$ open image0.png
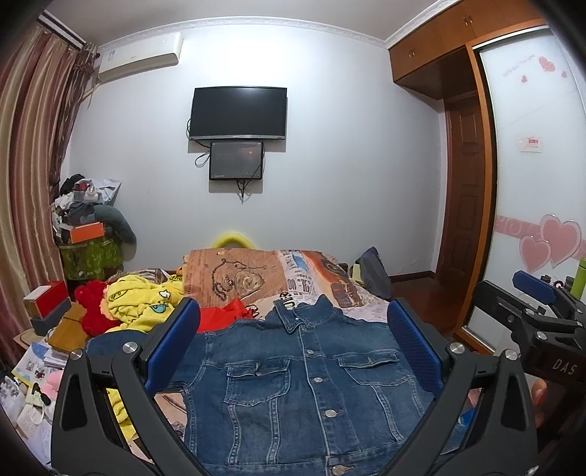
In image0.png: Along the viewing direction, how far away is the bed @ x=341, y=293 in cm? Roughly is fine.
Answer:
84 centimetres.
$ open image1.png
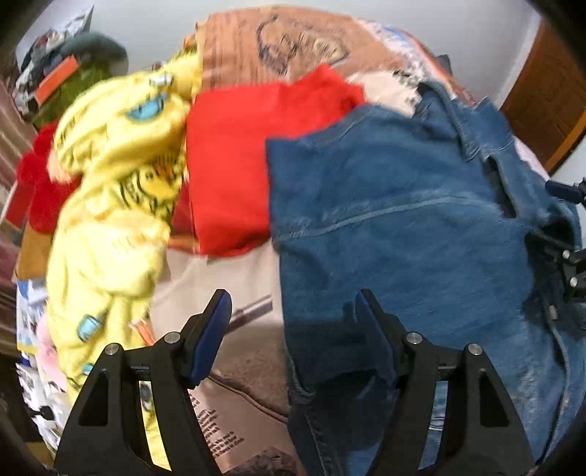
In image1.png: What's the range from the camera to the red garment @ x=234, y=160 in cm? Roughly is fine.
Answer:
19 centimetres.
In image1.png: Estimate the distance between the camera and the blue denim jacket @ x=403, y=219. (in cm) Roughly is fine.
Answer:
15 centimetres.
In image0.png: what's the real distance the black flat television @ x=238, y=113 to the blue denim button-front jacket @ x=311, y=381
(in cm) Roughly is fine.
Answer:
163 centimetres.
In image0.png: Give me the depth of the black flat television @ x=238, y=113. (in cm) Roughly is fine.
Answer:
141 centimetres.
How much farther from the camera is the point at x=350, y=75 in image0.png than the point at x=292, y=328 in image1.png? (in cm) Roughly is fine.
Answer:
142 centimetres.
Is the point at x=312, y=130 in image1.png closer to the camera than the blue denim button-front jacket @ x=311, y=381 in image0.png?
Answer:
Yep.
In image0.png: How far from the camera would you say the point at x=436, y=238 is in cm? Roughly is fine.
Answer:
212 centimetres.
